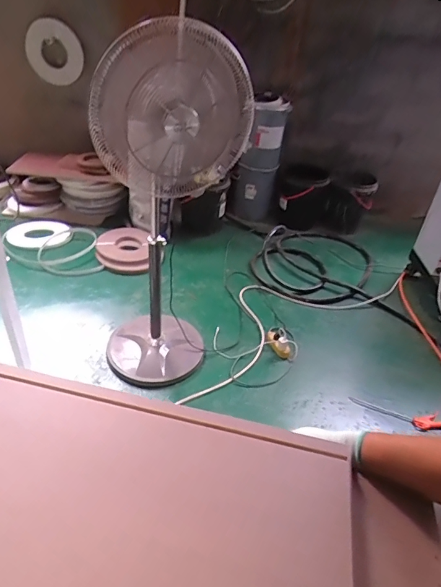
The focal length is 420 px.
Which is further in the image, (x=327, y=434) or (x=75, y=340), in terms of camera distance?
(x=75, y=340)

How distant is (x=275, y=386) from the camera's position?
1827mm

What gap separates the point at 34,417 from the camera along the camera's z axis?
1.762 ft

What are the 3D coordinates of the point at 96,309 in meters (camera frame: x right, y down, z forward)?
(-0.649, 0.085, 2.207)

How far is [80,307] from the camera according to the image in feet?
7.280

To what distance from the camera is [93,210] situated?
9.080ft

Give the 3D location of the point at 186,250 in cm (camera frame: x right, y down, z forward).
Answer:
(-22.6, -29.0, 281.5)

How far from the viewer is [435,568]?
0.455m

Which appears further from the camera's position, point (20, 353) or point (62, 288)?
point (62, 288)

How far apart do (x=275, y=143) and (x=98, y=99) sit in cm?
162.6

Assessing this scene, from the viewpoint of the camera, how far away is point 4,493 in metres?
0.493

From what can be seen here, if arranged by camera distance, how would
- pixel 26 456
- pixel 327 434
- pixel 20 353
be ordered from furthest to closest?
pixel 20 353 > pixel 327 434 > pixel 26 456

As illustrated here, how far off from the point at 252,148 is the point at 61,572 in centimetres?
245.3

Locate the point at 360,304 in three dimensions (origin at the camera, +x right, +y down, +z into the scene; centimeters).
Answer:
(79.1, 6.0, 237.6)

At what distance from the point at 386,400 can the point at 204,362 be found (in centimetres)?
81.8

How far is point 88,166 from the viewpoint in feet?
8.967

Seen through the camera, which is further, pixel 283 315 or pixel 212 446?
pixel 283 315

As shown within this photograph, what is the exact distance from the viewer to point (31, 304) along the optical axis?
83.40 inches

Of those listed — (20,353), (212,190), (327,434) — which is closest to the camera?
(327,434)

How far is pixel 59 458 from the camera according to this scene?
1.699ft

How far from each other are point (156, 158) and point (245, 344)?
3.448 ft

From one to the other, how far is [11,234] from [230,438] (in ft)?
7.982

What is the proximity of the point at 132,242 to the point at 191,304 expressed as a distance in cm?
68.5
